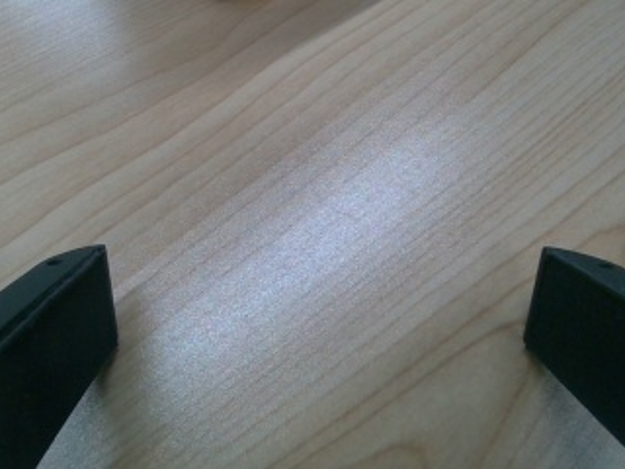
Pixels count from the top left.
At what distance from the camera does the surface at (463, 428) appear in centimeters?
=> 9.2
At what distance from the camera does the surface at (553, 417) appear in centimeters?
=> 9.4
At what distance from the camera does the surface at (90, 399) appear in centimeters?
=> 8.8
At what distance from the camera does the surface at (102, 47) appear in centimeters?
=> 13.4
